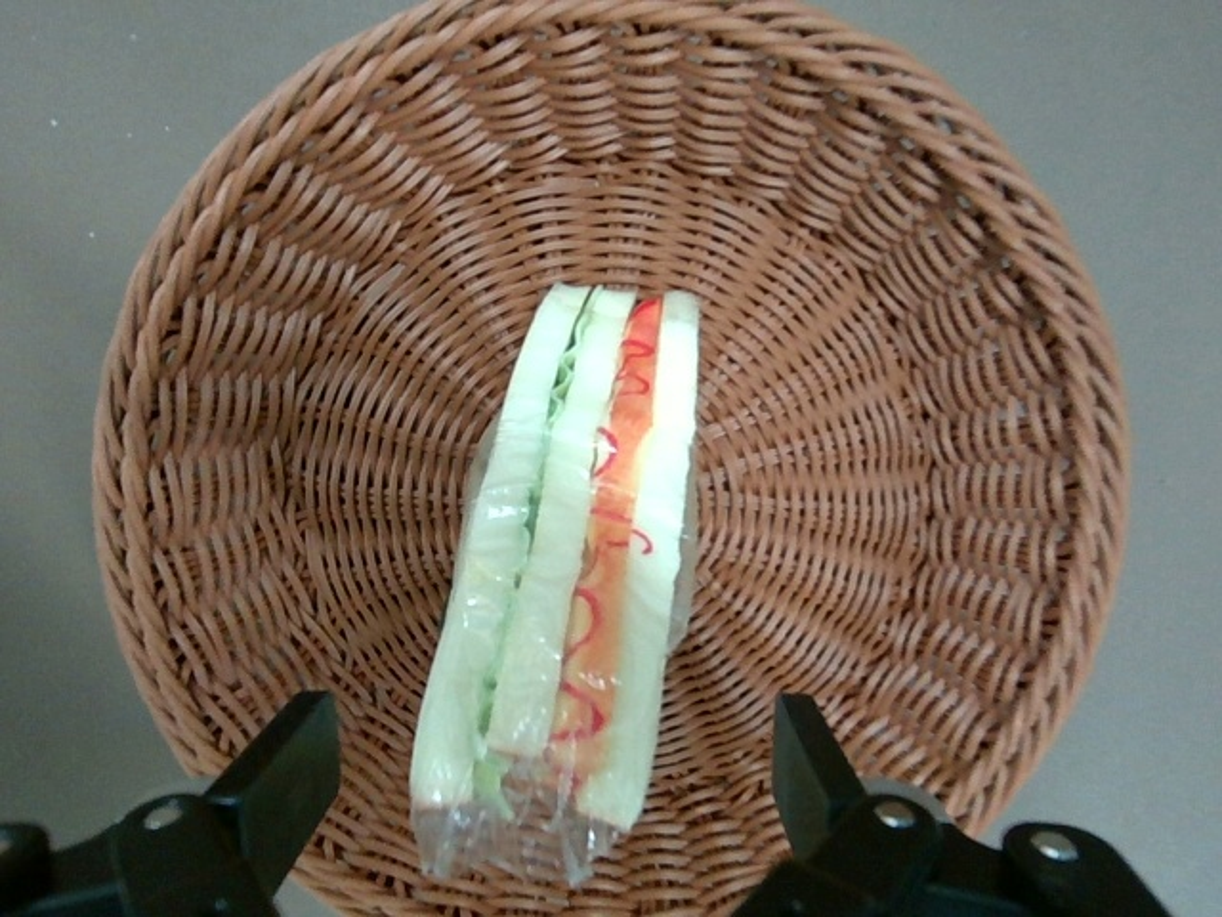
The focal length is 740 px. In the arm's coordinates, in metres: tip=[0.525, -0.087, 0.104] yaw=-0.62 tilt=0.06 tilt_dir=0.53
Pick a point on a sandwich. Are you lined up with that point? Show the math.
Sandwich: at (566, 593)
Spot straight below the gripper: (561, 705)
Error right in the picture ≈ 0.002 m
Error up in the picture ≈ 0.025 m
Picture right, in the arm's axes = (cos(yaw), sin(yaw)) = (cos(-0.62), sin(-0.62)) = (0.814, -0.581)
Picture up, in the arm's axes = (-sin(yaw), cos(yaw)) = (0.581, 0.814)
Move = error right * picture right + error up * picture up = 0.002 * (0.814, -0.581) + 0.025 * (0.581, 0.814) = (0.016, 0.019) m
Target = tip + move = (0.525, -0.087) + (0.016, 0.019) = (0.541, -0.068) m
Distance to move = sqrt(0.016^2 + 0.019^2) = 0.025 m
Lined up (within 0.02 m)? 0.025 >= 0.02, so no
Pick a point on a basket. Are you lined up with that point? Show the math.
Basket: at (917, 306)
Spot straight below the gripper: (561, 705)
Error right in the picture ≈ 0.113 m
Error up in the picture ≈ 0.094 m
Picture right, in the arm's axes = (cos(yaw), sin(yaw)) = (cos(-0.62), sin(-0.62)) = (0.814, -0.581)
Picture up, in the arm's axes = (-sin(yaw), cos(yaw)) = (0.581, 0.814)
Move = error right * picture right + error up * picture up = 0.113 * (0.814, -0.581) + 0.094 * (0.581, 0.814) = (0.147, 0.011) m
Target = tip + move = (0.525, -0.087) + (0.147, 0.011) = (0.672, -0.076) m
Distance to move = sqrt(0.147^2 + 0.011^2) = 0.147 m
Lined up (within 0.02 m)? 0.147 >= 0.02, so no
